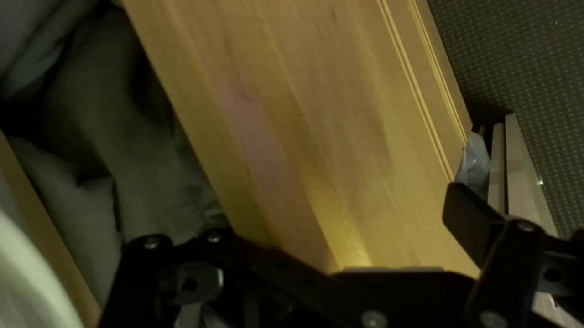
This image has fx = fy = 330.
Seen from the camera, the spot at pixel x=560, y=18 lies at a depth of 114.4 centimetres.
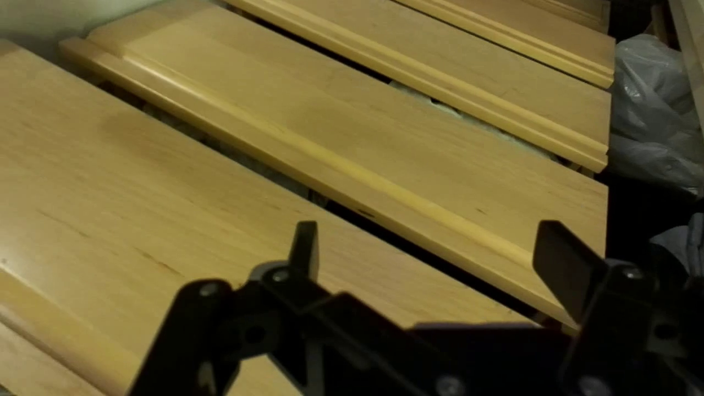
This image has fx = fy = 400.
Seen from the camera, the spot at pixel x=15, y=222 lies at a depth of 26.9 centimetres.
